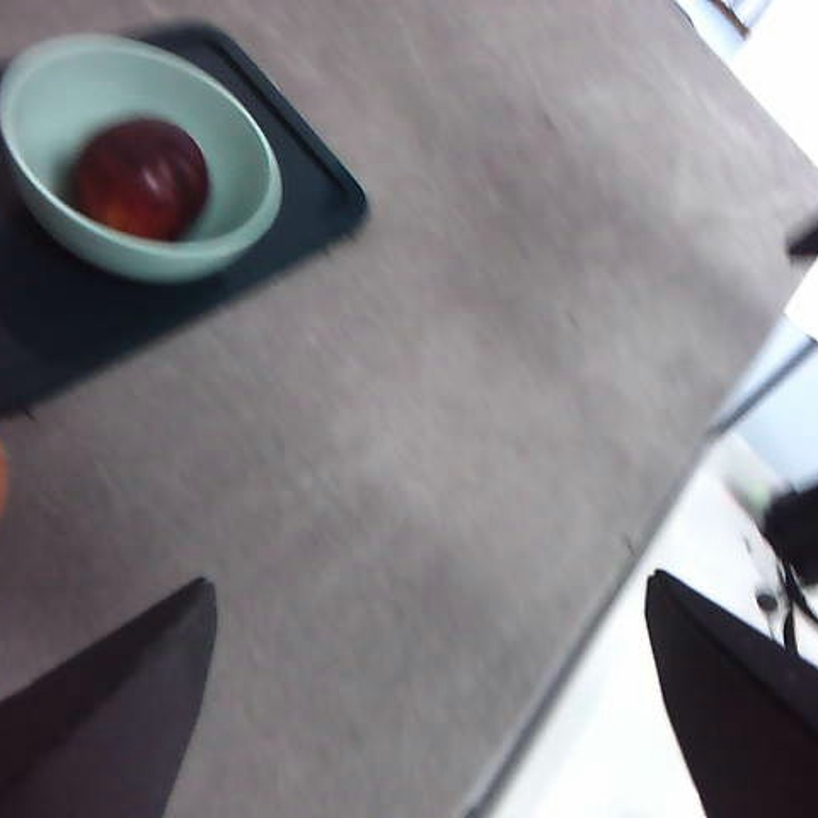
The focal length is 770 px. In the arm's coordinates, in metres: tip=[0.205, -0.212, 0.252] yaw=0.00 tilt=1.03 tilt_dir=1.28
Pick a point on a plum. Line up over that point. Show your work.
Plum: at (140, 176)
Spot straight below the gripper: (179, 804)
Gap right in the picture ≈ -0.073 m
Gap up in the picture ≈ 0.241 m
Picture right, in the arm's axes = (cos(yaw), sin(yaw)) = (cos(0.00), sin(0.00)) = (1.000, 0.000)
Picture up, in the arm's axes = (-sin(yaw), cos(yaw)) = (0.000, 1.000)
Move = gap right * picture right + gap up * picture up = -0.073 * (1.000, 0.000) + 0.241 * (0.000, 1.000) = (-0.073, 0.241) m
Goal = tip + move = (0.205, -0.212) + (-0.073, 0.241) = (0.132, 0.029) m
Distance to move = sqrt((-0.073)^2 + 0.241^2) = 0.252 m
Lined up already (within 0.02 m)? 0.252 >= 0.02, so no
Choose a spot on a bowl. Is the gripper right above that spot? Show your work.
Bowl: at (242, 205)
Spot straight below the gripper: (179, 804)
Gap right in the picture ≈ -0.026 m, after correcting for the viewing angle (in raw pixels, the point is right of the landing spot)
Gap up in the picture ≈ 0.263 m
Picture right, in the arm's axes = (cos(yaw), sin(yaw)) = (cos(0.00), sin(0.00)) = (1.000, 0.000)
Picture up, in the arm's axes = (-sin(yaw), cos(yaw)) = (0.000, 1.000)
Move = gap right * picture right + gap up * picture up = -0.026 * (1.000, 0.000) + 0.263 * (0.000, 1.000) = (-0.026, 0.263) m
Goal = tip + move = (0.205, -0.212) + (-0.026, 0.263) = (0.179, 0.051) m
Distance to move = sqrt((-0.026)^2 + 0.263^2) = 0.264 m
Lined up (within 0.02 m)? 0.264 >= 0.02, so no
